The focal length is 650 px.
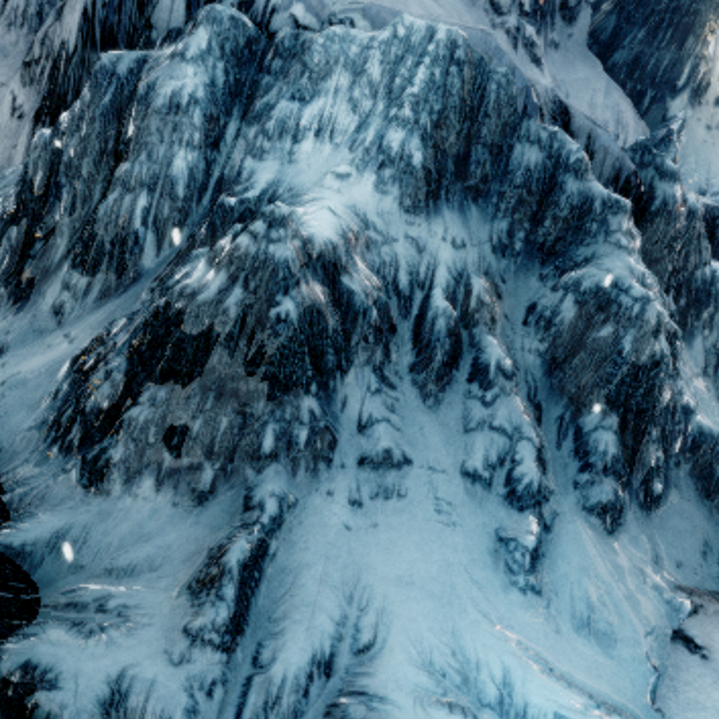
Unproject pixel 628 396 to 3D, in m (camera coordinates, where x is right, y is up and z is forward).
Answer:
(3.24, -0.46, 7.83)

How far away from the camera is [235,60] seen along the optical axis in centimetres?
869

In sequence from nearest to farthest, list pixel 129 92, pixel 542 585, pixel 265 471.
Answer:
1. pixel 265 471
2. pixel 542 585
3. pixel 129 92

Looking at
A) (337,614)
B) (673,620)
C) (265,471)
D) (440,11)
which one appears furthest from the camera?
(440,11)

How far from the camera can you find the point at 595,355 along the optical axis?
7.83 m

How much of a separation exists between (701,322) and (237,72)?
8.23 meters

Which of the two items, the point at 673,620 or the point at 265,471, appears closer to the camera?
the point at 265,471

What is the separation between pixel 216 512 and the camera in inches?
240

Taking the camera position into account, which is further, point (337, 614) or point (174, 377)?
point (174, 377)

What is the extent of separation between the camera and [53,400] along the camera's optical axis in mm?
7285

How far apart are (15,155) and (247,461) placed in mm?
7117

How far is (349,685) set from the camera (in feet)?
17.0

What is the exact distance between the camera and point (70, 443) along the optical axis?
21.8 feet

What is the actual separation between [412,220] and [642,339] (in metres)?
3.09

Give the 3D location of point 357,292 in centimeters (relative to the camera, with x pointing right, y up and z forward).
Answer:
(-2, 69, 696)

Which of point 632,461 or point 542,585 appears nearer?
point 542,585

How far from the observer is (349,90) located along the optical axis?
27.4 feet

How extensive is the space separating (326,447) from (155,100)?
4769 millimetres

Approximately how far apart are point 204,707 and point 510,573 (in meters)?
3.22

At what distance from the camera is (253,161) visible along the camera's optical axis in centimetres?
833

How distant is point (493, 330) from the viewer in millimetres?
7951

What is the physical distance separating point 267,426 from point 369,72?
4693 millimetres

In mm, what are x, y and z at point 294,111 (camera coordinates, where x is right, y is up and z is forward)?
(-805, 3055, 8386)
